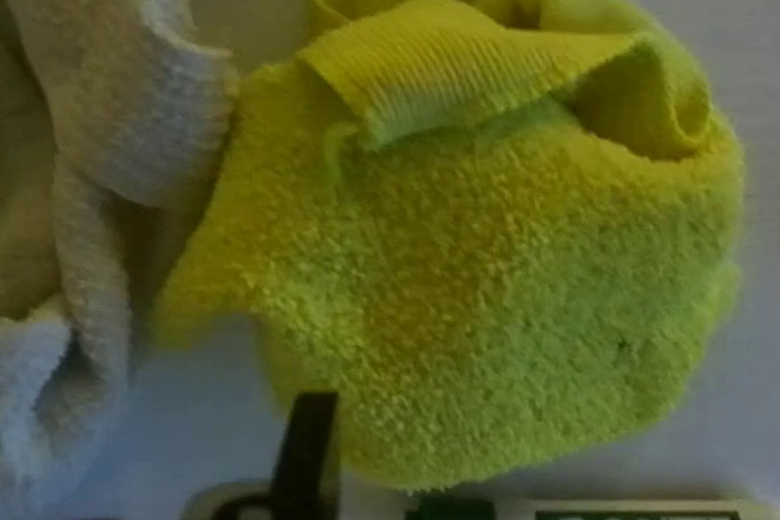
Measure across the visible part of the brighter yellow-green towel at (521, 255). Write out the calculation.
Real span ~ 13.8 cm
Edges: (247, 81), (697, 367)
Span in pixels = sqrt((697 - 247)**2 + (367 - 81)**2) = 533 px
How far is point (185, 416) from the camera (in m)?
0.288
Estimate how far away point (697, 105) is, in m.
0.228
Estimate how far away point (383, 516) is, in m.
0.295
